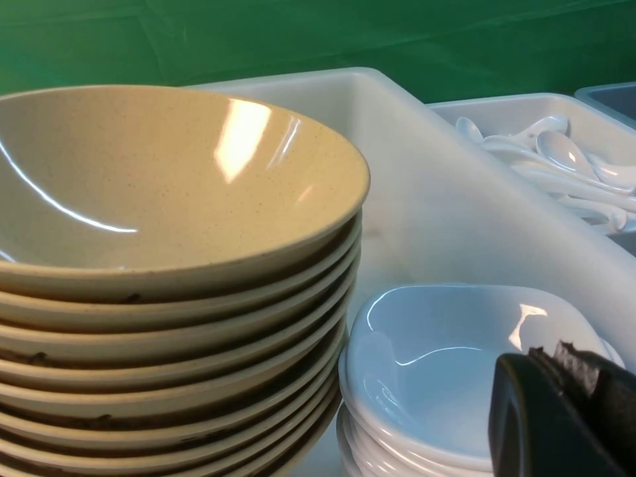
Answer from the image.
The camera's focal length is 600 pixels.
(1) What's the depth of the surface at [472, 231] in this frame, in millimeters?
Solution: 431
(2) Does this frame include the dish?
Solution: Yes.
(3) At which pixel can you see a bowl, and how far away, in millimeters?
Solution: [112, 179], 356 millimetres
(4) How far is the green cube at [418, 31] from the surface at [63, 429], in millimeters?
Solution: No green cube visible.
